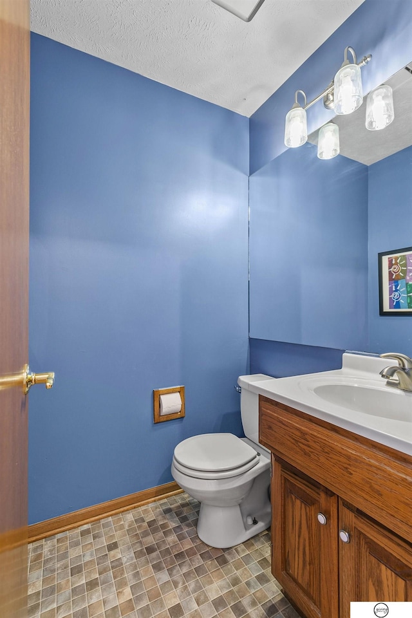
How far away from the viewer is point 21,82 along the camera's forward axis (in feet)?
1.80

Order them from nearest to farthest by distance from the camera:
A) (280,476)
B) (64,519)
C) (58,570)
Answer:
(280,476)
(58,570)
(64,519)

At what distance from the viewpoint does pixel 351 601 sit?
2.53 ft

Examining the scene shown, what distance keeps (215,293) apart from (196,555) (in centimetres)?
138

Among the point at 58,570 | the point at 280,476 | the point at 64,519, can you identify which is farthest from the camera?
the point at 64,519

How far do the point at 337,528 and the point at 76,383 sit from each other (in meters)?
1.28

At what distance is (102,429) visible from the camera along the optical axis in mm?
1559

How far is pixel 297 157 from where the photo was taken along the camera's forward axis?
1655 mm

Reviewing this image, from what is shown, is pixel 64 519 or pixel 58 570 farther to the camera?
pixel 64 519

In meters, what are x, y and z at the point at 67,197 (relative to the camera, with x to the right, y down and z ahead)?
(-0.72, -0.58, 1.48)

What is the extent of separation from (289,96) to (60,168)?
138 cm

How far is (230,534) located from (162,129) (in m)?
2.23

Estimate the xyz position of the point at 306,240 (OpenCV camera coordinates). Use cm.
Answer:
(57, -39, 161)

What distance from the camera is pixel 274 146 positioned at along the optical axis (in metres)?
1.83

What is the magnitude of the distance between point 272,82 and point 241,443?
2.13m

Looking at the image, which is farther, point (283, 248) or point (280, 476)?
point (283, 248)

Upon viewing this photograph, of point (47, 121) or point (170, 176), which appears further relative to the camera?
point (170, 176)

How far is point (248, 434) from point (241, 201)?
1544 mm

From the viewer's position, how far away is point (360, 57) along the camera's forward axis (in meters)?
1.27

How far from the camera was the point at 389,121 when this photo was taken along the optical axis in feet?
3.81

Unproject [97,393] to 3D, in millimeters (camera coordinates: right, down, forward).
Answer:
(-590, 460, 1548)

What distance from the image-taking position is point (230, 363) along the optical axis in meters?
1.96

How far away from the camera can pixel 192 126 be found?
1.82m
